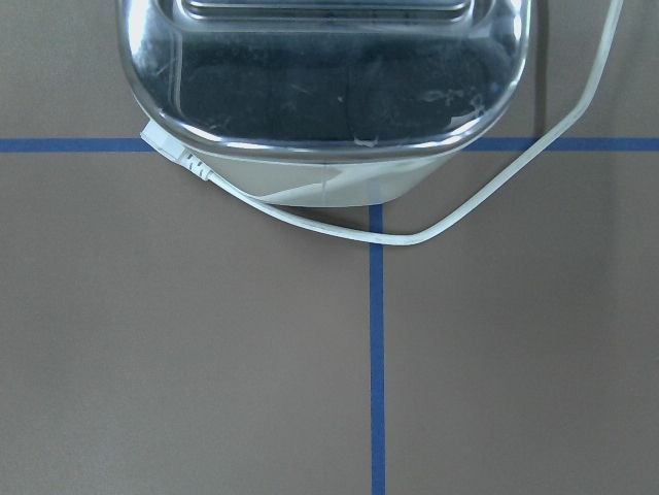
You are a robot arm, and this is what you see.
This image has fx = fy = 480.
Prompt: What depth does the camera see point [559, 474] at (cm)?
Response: 35.4 cm

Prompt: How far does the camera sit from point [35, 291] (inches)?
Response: 13.9 in

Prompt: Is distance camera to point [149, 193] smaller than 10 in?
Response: nope

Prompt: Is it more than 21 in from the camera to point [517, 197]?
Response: nope

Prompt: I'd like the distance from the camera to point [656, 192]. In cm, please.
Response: 35.9 cm

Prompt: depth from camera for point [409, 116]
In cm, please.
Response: 17.1 cm

